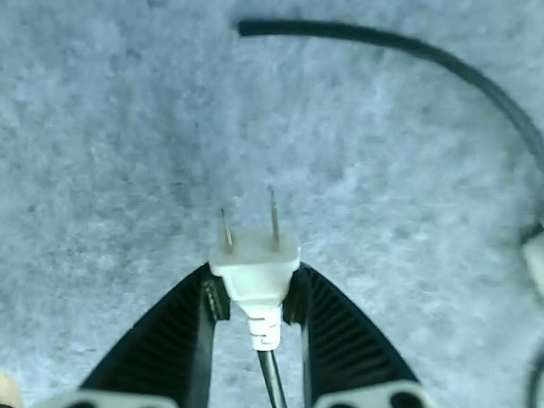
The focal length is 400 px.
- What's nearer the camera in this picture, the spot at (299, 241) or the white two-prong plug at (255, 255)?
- The white two-prong plug at (255, 255)
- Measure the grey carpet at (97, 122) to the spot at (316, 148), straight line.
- 6.9 cm
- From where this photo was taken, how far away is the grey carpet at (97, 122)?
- 12.6 cm
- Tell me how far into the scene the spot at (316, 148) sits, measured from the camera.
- 12.8 cm
